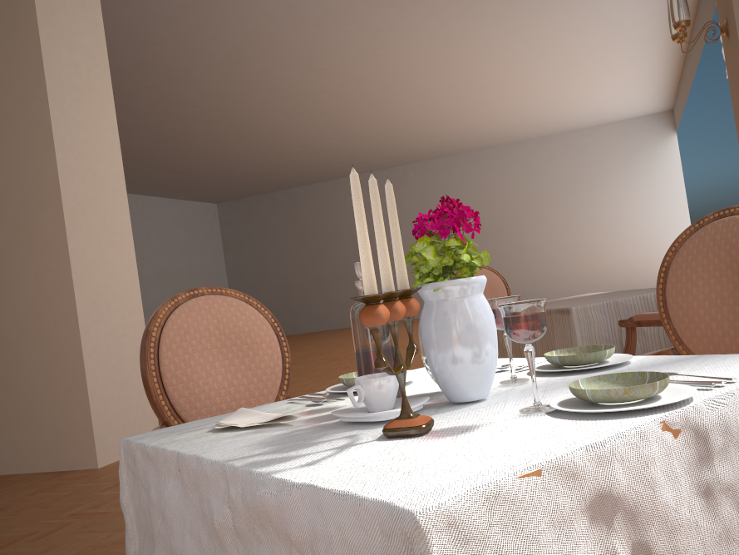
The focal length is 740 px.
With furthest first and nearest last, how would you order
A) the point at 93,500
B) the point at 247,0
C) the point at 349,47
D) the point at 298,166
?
the point at 298,166, the point at 349,47, the point at 247,0, the point at 93,500

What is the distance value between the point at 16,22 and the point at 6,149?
2.71ft

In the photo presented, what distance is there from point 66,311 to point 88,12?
7.06ft

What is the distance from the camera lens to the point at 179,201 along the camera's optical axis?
63.7ft

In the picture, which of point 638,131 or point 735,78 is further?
point 638,131

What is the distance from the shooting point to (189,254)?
19477 mm

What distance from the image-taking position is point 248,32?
842 centimetres

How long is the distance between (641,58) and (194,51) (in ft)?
24.3

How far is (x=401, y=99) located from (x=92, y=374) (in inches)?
347

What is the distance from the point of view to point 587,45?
10.9m

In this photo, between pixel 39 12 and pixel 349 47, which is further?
pixel 349 47

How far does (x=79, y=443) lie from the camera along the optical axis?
186 inches

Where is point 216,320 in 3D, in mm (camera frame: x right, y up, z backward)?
(-383, -108, -1845)

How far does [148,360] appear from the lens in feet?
5.66

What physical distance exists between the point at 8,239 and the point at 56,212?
43 centimetres

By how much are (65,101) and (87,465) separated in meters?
2.37

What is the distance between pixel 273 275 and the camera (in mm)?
20590

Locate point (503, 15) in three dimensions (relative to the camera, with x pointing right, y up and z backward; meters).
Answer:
(1.65, 3.24, -9.10)

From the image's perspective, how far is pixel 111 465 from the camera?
15.5ft

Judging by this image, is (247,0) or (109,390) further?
(247,0)

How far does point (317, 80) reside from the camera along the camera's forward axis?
35.0ft

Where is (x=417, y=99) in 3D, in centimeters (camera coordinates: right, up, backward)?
(83, 304, -1260)

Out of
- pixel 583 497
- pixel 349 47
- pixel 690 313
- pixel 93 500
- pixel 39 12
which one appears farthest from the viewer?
pixel 349 47
